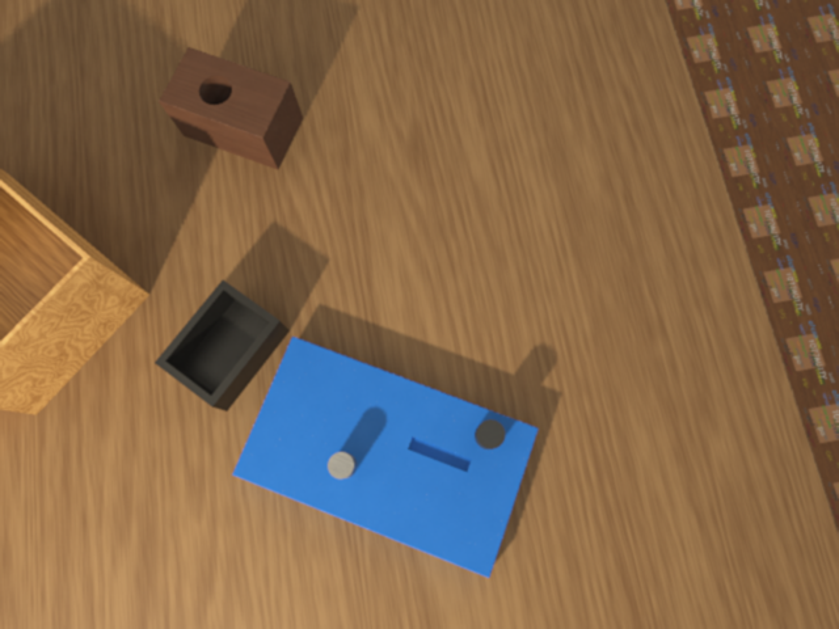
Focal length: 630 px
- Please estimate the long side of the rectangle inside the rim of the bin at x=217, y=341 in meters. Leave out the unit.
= 0.061
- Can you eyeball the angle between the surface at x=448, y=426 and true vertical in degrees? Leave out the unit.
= 90
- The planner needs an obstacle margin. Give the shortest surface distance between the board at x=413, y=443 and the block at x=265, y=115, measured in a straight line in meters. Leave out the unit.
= 0.137
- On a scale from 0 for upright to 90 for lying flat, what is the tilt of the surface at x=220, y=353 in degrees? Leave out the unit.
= 90
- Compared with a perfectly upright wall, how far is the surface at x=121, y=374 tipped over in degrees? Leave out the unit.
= 90
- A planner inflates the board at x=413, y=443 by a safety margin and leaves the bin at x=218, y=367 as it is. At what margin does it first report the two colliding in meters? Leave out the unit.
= 0.009
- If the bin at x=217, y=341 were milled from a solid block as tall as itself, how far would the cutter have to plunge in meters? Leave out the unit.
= 0.027
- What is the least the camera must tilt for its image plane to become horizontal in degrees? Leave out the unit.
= 14
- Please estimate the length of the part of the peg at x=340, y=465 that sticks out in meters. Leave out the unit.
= 0.020
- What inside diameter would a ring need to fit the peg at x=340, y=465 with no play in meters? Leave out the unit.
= 0.016
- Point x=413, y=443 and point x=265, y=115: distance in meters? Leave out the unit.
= 0.252
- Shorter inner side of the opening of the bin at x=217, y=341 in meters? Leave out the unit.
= 0.040
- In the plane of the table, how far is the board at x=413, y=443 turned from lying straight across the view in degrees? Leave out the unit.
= 21
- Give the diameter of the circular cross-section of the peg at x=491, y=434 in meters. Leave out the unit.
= 0.018
